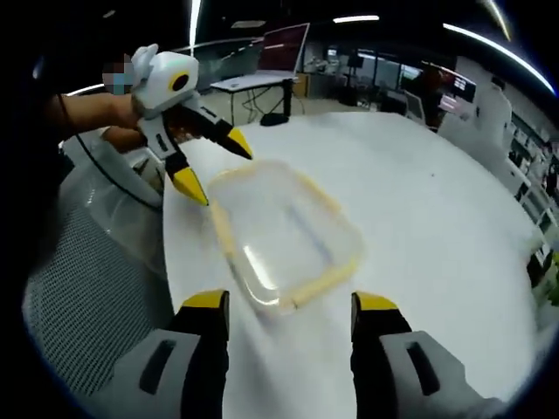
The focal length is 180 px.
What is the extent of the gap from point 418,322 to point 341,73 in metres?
5.312

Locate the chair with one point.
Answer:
[79, 297]

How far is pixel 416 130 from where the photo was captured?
2.138ft

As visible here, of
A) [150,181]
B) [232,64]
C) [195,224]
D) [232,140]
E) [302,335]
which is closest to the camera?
[302,335]

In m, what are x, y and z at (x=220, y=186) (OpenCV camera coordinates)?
(-0.120, -0.047, 0.320)

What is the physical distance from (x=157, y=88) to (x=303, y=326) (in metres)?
0.284

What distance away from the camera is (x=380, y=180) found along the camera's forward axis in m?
0.334

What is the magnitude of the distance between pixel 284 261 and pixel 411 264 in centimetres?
17.3

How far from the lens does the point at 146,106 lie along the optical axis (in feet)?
0.416

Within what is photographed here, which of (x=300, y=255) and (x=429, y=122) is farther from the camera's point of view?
(x=429, y=122)

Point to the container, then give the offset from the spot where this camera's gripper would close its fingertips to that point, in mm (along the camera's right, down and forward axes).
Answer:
(284, 234), offset (-14, -26, 116)

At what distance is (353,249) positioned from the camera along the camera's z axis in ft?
0.737

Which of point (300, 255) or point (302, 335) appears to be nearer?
point (302, 335)

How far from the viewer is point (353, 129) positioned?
0.543 m

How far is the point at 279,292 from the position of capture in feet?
0.612

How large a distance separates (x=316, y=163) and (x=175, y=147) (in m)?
0.276

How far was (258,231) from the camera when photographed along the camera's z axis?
9.72 inches

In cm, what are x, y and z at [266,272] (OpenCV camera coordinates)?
(-2.3, 7.0, 20.4)

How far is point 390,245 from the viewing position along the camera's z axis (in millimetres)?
226
